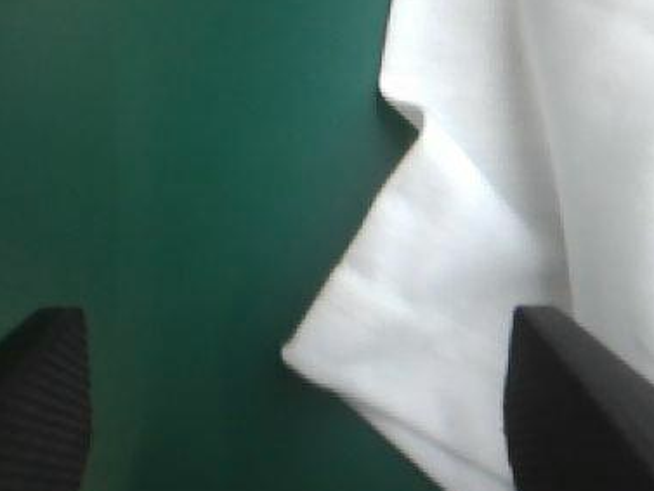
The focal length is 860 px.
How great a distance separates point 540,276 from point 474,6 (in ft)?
0.192

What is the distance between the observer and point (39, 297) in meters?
0.179

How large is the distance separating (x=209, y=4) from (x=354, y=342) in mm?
81

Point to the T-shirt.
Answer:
(614, 115)

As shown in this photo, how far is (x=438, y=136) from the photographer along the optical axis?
0.174m

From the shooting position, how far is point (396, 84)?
7.06 inches

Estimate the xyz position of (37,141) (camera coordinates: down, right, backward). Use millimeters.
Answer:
(-23, -63, -184)

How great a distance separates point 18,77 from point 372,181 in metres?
0.082

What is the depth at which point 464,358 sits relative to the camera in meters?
0.173

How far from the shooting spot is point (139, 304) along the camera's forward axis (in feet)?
0.587

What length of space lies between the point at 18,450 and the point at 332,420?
89 mm

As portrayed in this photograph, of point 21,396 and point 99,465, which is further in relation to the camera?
point 99,465

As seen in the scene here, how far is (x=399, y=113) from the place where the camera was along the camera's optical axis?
0.182m

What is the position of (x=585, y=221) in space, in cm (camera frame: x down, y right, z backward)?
(-0.5, 4.9, -16.6)

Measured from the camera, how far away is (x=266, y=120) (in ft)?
0.603

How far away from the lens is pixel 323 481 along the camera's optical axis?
17.5 centimetres

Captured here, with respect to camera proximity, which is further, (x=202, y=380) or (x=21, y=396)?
(x=202, y=380)
